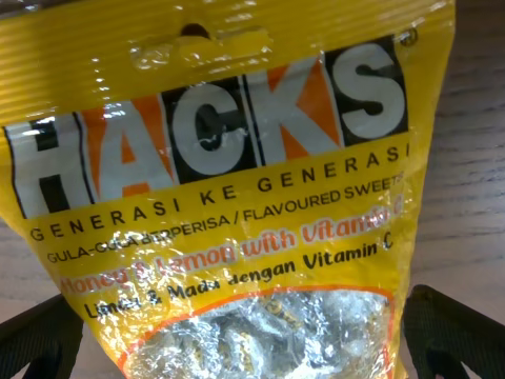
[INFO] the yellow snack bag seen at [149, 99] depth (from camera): 69 mm
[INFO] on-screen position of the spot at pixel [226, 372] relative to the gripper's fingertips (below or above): below
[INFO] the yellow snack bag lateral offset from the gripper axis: left: 17 mm
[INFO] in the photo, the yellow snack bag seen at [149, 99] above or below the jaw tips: above
